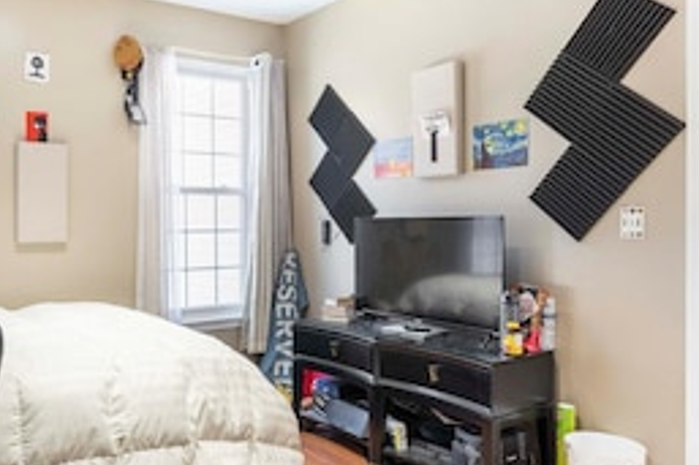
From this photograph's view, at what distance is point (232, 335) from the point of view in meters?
4.38

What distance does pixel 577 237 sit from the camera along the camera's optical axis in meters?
3.03

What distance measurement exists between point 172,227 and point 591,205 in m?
2.43

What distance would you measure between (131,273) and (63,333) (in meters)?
1.57

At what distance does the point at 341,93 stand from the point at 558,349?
2021mm

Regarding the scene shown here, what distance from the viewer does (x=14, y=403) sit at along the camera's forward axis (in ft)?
5.72

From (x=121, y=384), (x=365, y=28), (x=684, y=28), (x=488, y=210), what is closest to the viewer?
(x=121, y=384)

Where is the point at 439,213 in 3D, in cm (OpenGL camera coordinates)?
(43, 10, -361)

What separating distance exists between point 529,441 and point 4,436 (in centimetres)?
225

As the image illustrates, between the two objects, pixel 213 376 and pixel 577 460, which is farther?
pixel 577 460

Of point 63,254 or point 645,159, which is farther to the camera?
point 63,254

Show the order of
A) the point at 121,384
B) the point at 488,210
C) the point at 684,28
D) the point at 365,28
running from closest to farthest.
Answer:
the point at 121,384 < the point at 684,28 < the point at 488,210 < the point at 365,28

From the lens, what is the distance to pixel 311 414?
369 cm

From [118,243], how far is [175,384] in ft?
6.54

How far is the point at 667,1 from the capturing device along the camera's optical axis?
2765 millimetres

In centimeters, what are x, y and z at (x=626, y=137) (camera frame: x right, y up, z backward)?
(106, 38, -286)

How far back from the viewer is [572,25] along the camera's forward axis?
304cm

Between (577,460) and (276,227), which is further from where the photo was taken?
(276,227)

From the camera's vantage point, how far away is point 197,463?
6.95 ft

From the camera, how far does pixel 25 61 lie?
341cm

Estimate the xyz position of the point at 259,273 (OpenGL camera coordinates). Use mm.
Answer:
(-661, -284, -4318)

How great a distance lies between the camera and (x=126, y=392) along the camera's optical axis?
6.48 ft

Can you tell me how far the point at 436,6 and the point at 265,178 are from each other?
1.52 metres
